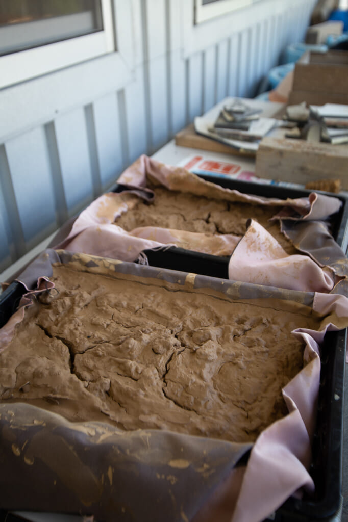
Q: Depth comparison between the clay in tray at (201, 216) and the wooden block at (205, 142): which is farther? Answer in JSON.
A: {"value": "wooden block"}
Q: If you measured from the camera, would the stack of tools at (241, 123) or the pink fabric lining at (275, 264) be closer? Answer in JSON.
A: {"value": "pink fabric lining"}
